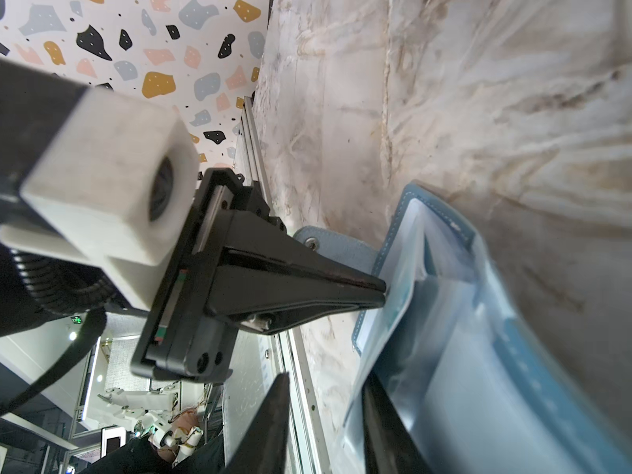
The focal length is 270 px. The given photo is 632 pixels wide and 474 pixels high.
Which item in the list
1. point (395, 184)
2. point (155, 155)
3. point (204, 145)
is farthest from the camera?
point (204, 145)

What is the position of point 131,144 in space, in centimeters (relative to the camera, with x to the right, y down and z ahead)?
(-4.3, -2.0, 6.4)

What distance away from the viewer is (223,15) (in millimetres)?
434

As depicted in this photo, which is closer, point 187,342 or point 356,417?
point 356,417

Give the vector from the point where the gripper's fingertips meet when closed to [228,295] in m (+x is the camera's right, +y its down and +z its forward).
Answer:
(-0.041, -0.025, 0.025)

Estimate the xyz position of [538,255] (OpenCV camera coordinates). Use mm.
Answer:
(73, 6, 84)

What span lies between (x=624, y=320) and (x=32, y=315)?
0.217 meters

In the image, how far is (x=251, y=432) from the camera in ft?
0.224

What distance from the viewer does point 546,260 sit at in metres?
0.083

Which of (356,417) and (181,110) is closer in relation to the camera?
(356,417)

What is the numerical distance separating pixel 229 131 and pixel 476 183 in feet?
1.885

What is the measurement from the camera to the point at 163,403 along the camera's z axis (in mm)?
863

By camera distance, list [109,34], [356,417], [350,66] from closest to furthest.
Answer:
[356,417] < [350,66] < [109,34]

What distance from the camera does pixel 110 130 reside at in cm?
6.2

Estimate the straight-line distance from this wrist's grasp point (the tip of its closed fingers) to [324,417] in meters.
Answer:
0.144

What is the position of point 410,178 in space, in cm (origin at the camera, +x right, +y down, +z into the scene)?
(4.9, -2.8, 13.6)

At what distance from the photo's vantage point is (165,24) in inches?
16.84

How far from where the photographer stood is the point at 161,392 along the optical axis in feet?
2.887

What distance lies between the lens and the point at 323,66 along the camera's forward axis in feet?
0.751

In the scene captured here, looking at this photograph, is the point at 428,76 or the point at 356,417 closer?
the point at 356,417

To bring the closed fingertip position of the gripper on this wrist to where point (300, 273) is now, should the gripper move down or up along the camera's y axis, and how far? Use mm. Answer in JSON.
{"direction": "up", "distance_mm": 33}

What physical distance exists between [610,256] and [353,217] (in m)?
0.127

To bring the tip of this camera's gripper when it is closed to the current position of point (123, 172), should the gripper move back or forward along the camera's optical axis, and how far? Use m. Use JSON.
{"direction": "back", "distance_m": 0.033}

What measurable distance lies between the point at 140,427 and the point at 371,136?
102.8 cm

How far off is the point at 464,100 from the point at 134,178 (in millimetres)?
122

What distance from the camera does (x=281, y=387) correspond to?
0.085m

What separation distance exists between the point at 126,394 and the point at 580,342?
1.117 m
